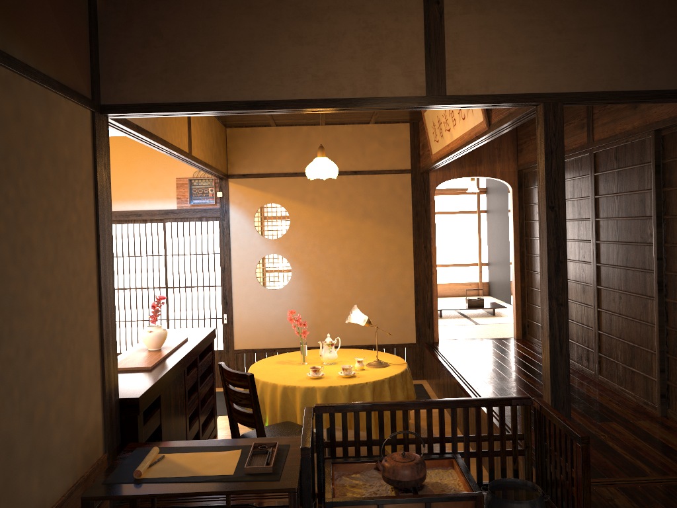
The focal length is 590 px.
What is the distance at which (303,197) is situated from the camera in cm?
687

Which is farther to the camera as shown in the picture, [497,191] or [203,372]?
[497,191]

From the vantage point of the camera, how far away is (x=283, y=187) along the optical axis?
270 inches

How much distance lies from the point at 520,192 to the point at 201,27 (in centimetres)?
490

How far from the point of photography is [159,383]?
11.4 feet

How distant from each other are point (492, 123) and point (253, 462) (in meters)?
2.62

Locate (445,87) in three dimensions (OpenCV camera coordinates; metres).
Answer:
(0.55, -0.76, 2.99)

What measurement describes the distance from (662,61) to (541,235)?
3.55 ft

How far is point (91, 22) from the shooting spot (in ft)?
9.42

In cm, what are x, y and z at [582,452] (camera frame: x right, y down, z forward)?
(101, 89, 242)

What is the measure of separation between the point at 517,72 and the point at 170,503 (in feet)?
9.33

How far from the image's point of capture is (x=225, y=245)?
22.5 feet

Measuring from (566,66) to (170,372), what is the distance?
291 centimetres

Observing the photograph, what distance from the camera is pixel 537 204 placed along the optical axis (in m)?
6.49

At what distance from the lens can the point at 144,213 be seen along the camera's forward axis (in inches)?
268

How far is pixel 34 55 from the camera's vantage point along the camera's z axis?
2311 mm

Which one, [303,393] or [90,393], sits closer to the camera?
[90,393]

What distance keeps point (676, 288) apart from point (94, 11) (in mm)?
3945

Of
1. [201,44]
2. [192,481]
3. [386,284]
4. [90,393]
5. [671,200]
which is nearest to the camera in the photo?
[192,481]

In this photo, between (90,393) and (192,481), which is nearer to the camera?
(192,481)

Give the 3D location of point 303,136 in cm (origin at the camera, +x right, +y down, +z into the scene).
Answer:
(-41, -117, 686)

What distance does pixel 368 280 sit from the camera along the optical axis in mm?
6902

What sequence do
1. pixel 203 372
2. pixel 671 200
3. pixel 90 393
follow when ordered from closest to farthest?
pixel 90 393 < pixel 671 200 < pixel 203 372
